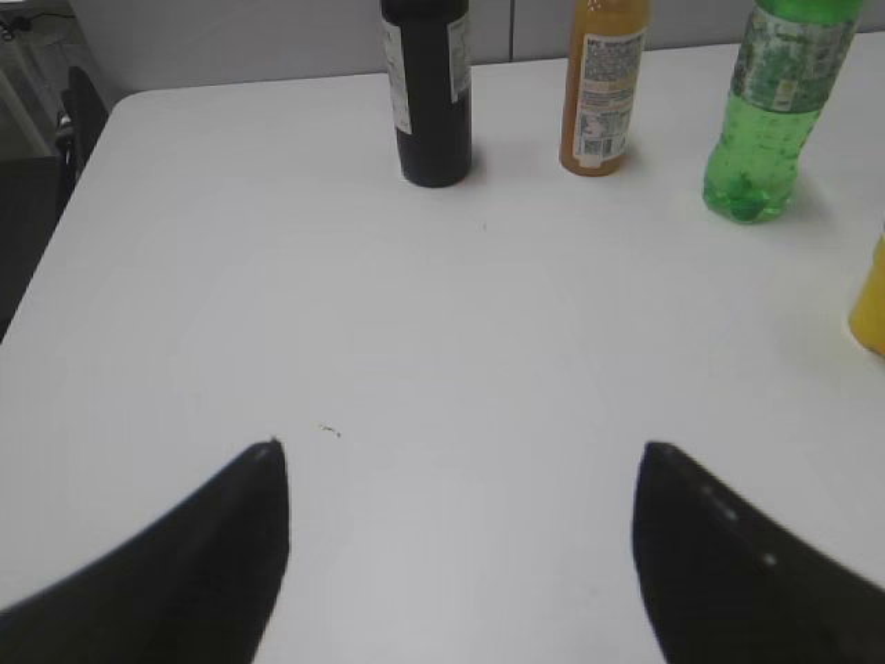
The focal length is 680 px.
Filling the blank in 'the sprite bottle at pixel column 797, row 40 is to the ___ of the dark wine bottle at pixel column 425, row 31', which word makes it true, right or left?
Right
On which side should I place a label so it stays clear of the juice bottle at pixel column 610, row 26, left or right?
Left
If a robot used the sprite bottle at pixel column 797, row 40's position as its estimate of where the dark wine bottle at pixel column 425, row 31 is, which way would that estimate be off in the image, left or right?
Right
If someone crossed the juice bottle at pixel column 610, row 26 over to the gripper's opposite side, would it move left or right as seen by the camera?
Left
